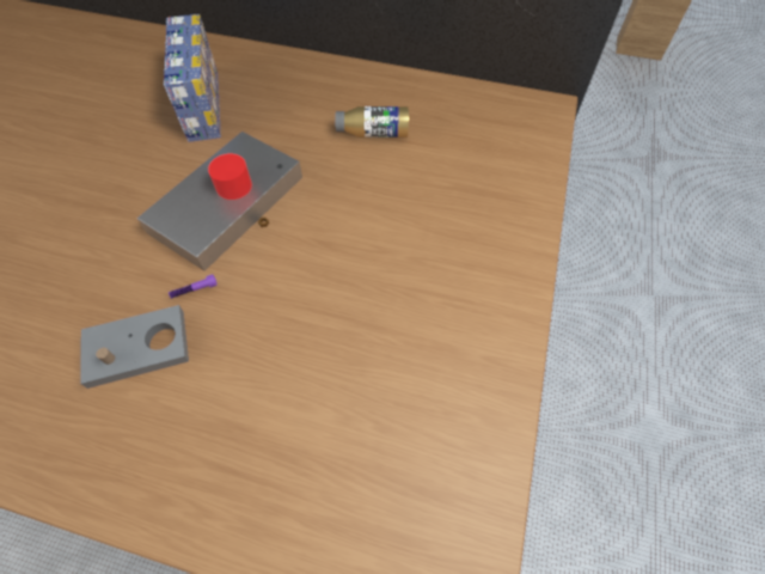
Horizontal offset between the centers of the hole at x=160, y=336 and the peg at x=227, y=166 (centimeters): 22.5 cm
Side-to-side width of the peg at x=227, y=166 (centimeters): 4.8 cm
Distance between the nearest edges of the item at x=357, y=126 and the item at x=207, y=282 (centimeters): 29.3 cm
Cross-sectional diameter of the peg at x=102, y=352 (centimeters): 1.3 cm
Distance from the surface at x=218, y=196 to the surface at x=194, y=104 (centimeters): 15.8 cm
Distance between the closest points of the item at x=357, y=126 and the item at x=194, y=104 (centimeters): 18.0 cm
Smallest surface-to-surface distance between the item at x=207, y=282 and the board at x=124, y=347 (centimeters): 1.8 cm
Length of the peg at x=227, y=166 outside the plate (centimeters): 3.6 cm
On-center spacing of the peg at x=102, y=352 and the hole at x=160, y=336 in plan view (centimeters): 5.8 cm
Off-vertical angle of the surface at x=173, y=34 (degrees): 90 degrees
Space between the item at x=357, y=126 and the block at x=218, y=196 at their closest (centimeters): 9.1 cm
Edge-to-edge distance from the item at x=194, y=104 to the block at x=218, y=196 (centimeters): 4.8 cm
